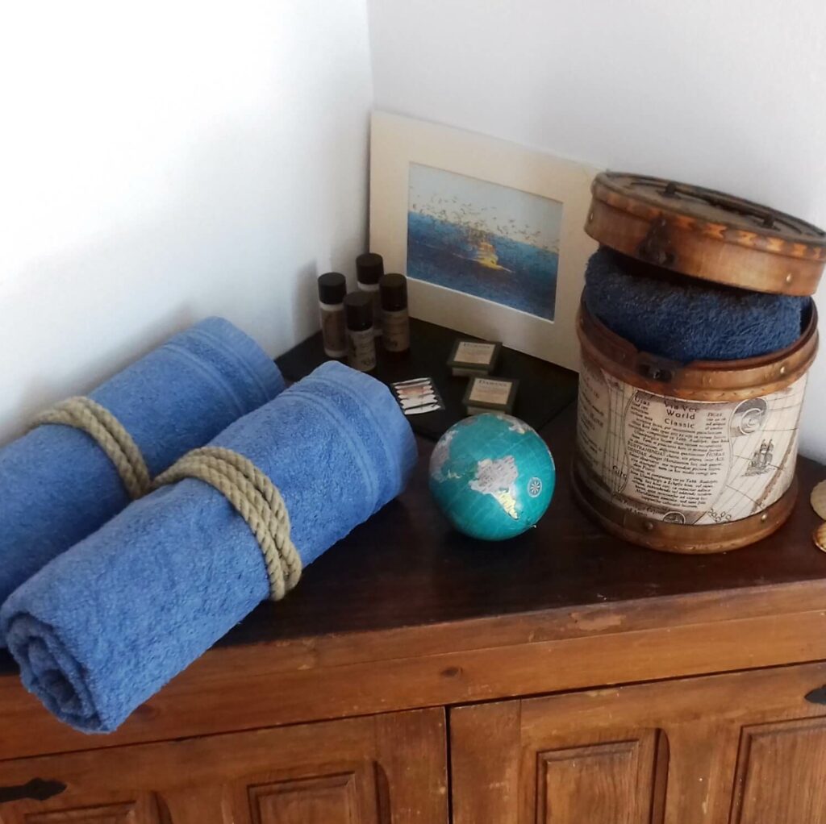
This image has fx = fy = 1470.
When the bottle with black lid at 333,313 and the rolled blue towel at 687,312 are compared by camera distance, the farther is the bottle with black lid.
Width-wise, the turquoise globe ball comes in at 10 cm.
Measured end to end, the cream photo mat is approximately 31 cm.
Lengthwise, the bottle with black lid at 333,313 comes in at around 8 cm.
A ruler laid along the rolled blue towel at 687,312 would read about 16 cm.
